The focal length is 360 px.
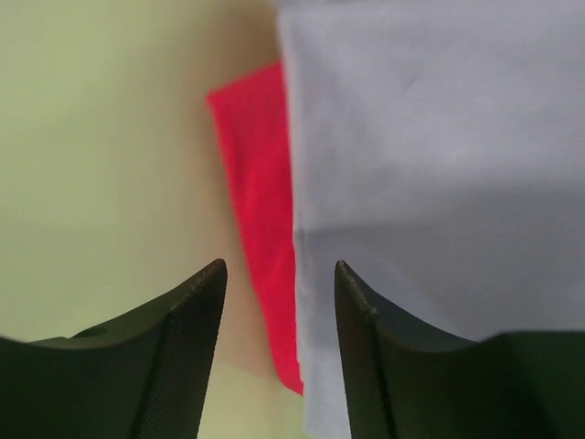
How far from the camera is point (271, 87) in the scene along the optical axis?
0.182m

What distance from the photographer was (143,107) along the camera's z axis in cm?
17.8

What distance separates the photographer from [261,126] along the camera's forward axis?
19.0cm

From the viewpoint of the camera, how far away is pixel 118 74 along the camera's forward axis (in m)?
0.167

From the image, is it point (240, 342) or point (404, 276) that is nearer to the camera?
point (404, 276)

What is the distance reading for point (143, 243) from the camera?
0.601ft

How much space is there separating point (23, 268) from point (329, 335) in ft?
0.494

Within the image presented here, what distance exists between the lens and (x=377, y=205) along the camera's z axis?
18.0 cm

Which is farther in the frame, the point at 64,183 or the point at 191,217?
the point at 191,217

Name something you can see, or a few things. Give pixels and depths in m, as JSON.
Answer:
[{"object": "lavender cloth", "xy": [430, 155], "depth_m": 0.169}]

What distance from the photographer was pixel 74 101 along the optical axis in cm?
15.4

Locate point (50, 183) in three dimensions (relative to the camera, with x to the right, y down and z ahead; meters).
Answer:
(-0.102, -0.017, 0.150)

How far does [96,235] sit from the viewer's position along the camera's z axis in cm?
16.6

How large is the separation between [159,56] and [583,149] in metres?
0.203

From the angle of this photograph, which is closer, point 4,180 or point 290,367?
point 4,180

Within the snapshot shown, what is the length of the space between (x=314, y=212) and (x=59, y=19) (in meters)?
0.141

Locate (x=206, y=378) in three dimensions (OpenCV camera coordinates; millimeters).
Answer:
(-27, 49, 113)

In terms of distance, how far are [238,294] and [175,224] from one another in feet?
0.216
